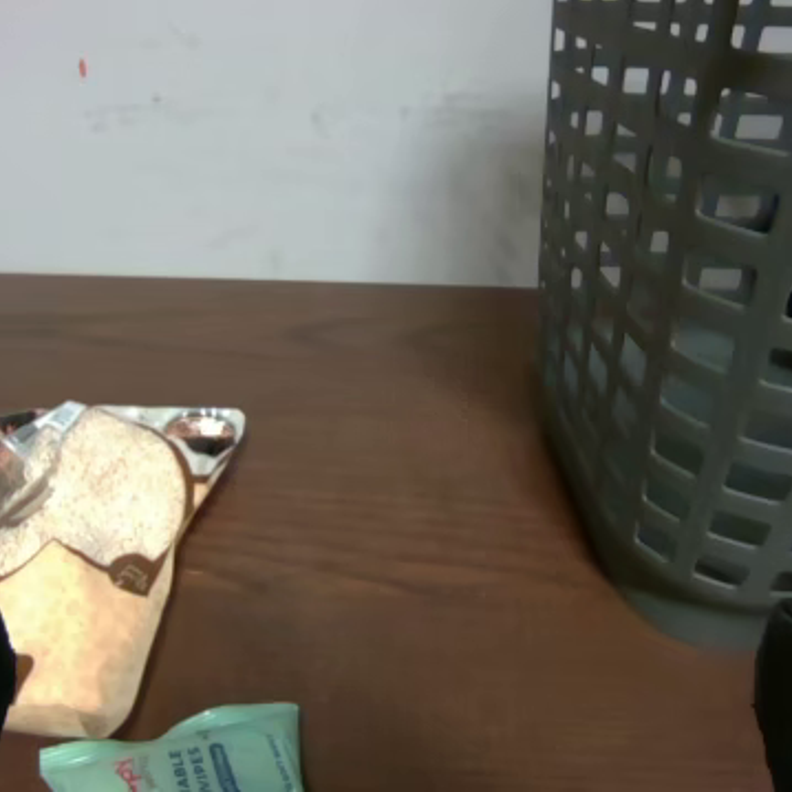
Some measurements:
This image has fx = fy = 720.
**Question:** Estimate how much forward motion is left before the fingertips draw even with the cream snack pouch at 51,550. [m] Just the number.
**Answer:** 0.18

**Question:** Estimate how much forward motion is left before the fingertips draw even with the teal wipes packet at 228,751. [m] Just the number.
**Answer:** 0.08

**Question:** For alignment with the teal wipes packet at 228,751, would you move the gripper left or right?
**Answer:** left

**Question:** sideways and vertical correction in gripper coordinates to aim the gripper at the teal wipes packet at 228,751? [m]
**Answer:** 0.04 to the left and 0.13 down

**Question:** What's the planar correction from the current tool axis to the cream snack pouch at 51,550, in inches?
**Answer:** 5 to the left and 5 down

